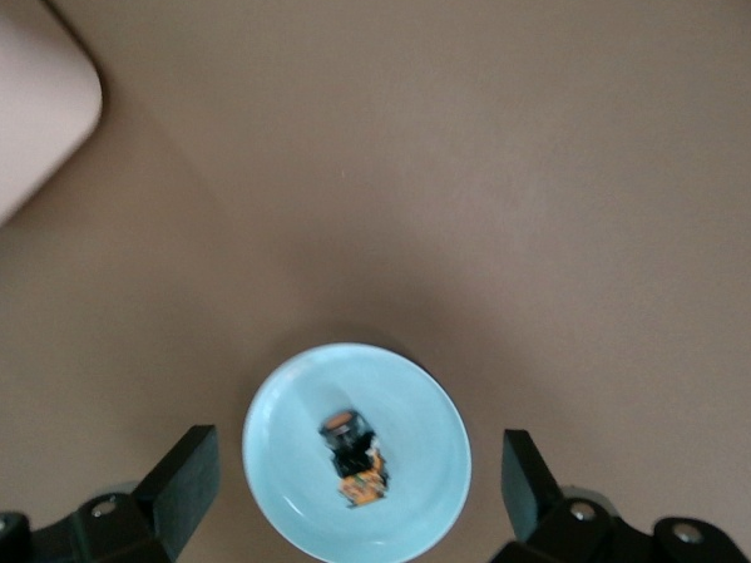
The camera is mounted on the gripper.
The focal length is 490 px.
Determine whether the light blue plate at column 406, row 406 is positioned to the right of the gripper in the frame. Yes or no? yes
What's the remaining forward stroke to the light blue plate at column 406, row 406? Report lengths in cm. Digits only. 22.2
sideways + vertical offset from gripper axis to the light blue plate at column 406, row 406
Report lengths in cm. right: 2.1 / down: 8.3
